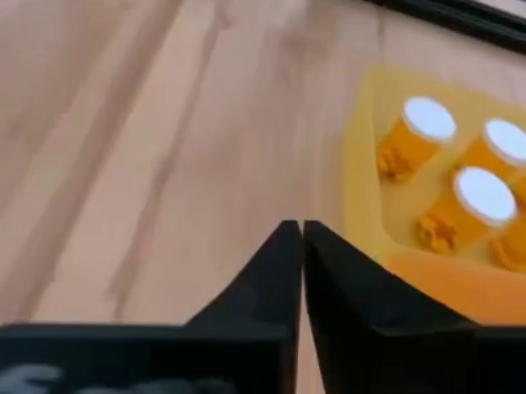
Q1. If the white cap @ (485, 198) were knocked straight sideways toward the closer of the photo's left and right edges, which edge would it head for, right or left?
A1. right

Q2. Sorting the image centre and the white cap @ (485, 198) by x descending, which comes first, the centre or the object?
A2. the object

